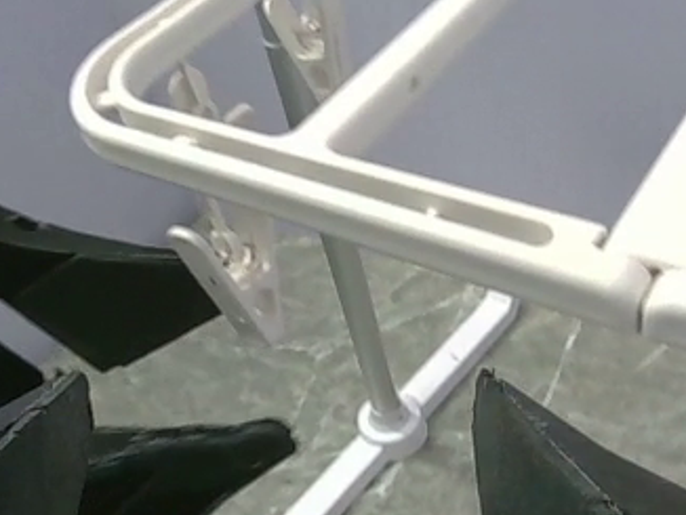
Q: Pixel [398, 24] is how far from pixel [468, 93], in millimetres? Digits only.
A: 85
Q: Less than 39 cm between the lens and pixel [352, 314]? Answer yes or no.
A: No
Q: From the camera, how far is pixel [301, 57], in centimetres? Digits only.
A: 32.5
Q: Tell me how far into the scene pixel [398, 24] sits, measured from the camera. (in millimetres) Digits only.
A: 729
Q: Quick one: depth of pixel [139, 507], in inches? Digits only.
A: 8.9
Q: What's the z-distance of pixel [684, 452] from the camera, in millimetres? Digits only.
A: 650
